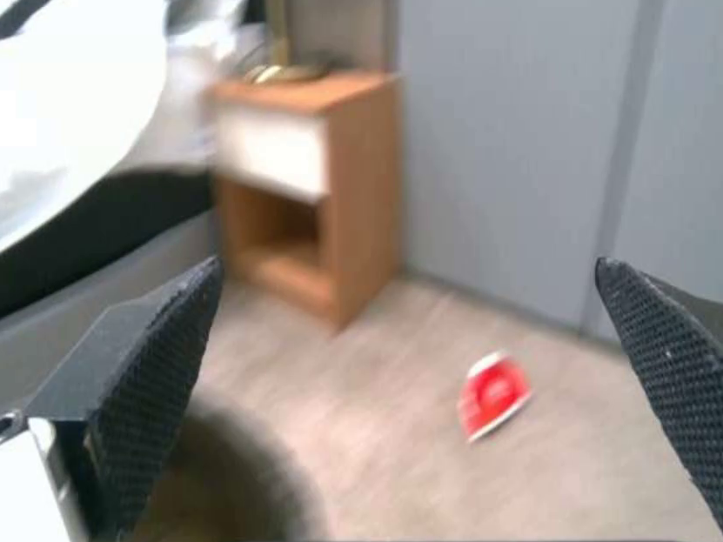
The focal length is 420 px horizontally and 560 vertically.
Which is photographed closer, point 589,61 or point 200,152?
point 589,61

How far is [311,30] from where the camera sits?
1310 millimetres

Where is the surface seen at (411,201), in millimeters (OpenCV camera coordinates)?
(156, -159, 1291)

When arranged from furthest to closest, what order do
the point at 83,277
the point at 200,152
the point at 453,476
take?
the point at 200,152
the point at 83,277
the point at 453,476

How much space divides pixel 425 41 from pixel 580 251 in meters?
0.57

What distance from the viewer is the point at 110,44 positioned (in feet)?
3.06

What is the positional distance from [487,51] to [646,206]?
1.492 feet

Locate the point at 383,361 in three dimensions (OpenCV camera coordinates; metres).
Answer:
(0.057, 0.172, 1.085)

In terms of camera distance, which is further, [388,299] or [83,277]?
[388,299]

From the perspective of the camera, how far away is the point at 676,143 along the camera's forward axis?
2.840 feet

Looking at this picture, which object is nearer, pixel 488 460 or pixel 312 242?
pixel 488 460

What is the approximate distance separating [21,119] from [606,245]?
4.214 feet

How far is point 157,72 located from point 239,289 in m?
0.51

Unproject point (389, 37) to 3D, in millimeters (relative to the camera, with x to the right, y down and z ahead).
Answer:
(79, -485, 1169)

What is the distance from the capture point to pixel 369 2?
3.838ft

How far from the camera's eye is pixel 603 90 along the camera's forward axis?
91.4 centimetres

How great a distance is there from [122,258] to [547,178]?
1.07 metres

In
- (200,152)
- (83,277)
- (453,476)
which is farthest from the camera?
(200,152)

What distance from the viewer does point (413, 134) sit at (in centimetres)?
121.8

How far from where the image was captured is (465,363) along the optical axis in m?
1.07

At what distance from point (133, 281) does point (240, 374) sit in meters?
0.32

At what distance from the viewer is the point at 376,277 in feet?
4.30

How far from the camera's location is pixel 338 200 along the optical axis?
3.559 ft
